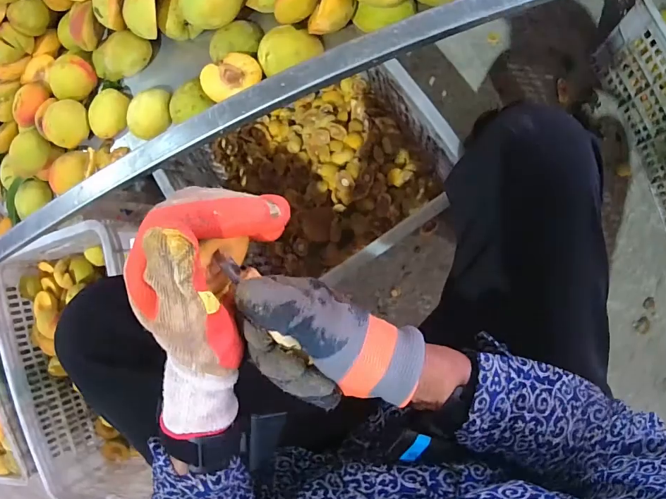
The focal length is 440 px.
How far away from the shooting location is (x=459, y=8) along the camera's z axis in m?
0.337

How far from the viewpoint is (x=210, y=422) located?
0.965 ft

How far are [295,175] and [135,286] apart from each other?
20.33 inches

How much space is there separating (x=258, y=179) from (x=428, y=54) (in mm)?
411

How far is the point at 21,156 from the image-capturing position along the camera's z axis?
1.362 feet

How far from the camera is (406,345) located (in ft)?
0.934

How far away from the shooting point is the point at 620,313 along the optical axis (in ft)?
2.383

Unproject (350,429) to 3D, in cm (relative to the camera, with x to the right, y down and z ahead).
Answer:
(1.9, 17.1, 38.8)

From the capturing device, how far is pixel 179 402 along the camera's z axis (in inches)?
11.25

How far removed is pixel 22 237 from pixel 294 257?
1.428 ft

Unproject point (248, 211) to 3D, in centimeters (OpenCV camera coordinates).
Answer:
(-4.9, -2.2, 24.9)

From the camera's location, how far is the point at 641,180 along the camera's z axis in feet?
2.278

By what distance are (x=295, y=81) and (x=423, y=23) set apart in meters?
0.127

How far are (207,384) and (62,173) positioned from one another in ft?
1.056

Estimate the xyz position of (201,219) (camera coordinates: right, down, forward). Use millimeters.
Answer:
(-75, -17, 240)

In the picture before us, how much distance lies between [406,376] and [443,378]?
31 millimetres

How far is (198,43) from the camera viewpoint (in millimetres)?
436

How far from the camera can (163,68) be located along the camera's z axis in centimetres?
44.1
